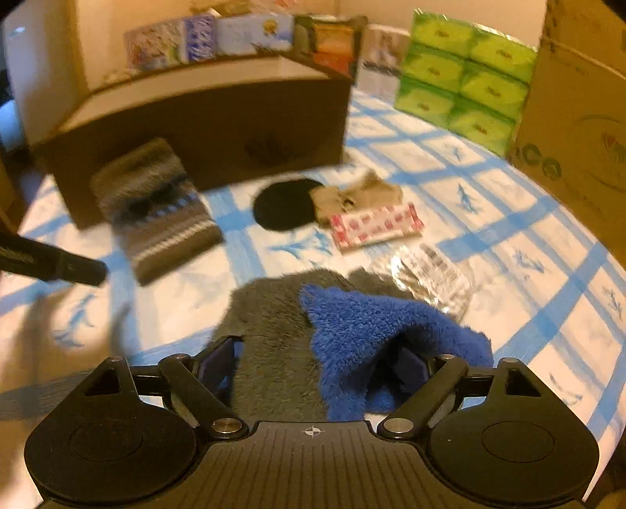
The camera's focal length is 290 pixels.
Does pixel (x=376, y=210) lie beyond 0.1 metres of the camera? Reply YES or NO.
YES
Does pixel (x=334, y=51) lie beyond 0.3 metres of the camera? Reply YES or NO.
YES
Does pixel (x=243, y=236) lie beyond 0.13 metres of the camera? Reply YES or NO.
YES
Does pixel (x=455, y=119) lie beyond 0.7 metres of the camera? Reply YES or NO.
NO
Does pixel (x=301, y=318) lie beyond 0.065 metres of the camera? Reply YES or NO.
YES
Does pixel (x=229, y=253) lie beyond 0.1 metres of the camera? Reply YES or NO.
YES
